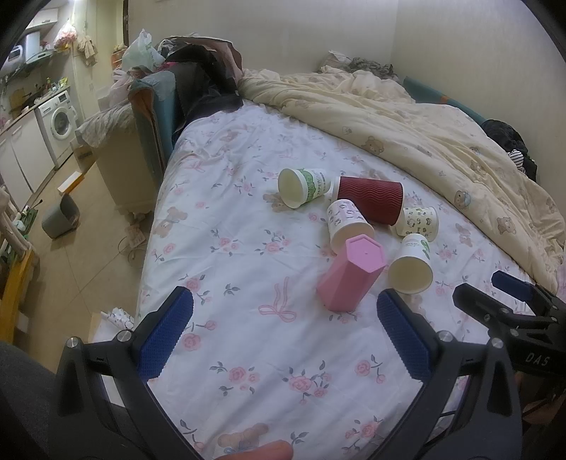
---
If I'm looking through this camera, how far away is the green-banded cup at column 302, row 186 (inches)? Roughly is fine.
I'd say 14 inches.
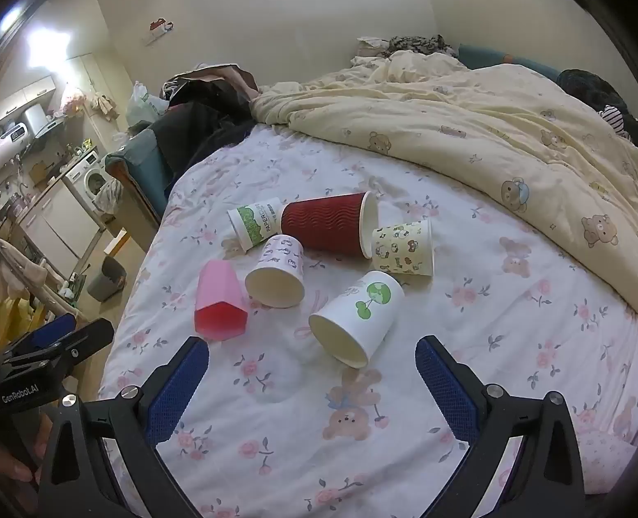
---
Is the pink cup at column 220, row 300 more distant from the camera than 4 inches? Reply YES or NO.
YES
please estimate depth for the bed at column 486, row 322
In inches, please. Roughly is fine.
It's roughly 9 inches from the lens.
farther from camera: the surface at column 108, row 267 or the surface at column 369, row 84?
The surface at column 108, row 267 is further away.
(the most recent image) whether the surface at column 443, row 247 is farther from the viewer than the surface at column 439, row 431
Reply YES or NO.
YES
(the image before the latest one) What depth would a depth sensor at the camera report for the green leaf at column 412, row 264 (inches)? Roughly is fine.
The green leaf at column 412, row 264 sits about 10 inches away.
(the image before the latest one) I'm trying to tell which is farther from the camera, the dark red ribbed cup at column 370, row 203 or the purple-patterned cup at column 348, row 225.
The dark red ribbed cup is deeper.
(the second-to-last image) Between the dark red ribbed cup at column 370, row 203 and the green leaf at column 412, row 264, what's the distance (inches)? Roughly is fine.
Somewhere around 5 inches.
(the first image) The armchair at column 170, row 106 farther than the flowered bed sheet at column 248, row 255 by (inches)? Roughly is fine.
5 inches more distance.
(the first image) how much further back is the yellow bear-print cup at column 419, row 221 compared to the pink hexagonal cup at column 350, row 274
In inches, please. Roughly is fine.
The yellow bear-print cup at column 419, row 221 sits 5 inches further back.
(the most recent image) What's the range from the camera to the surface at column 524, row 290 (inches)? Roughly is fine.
It's 9 inches away.
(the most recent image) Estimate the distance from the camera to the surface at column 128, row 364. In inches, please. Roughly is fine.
10 inches or so.
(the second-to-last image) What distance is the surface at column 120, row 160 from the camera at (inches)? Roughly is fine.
That's 24 inches.
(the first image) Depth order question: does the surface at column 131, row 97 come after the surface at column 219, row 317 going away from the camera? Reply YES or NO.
YES
